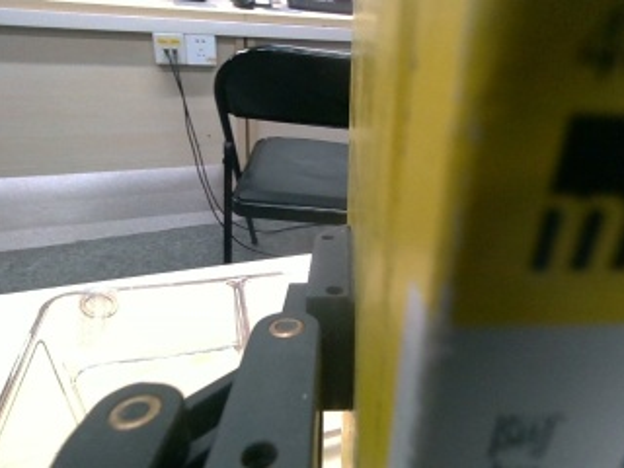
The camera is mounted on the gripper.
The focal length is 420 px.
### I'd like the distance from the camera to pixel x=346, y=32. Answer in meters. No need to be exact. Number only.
1.3

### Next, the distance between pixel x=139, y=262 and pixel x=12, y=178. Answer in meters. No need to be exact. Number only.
0.4

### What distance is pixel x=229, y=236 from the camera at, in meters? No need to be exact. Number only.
1.1

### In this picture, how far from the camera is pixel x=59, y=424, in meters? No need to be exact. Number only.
0.2

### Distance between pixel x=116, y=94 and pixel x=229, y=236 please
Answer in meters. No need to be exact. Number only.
0.6

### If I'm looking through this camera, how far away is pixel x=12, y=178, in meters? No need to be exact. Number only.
1.4

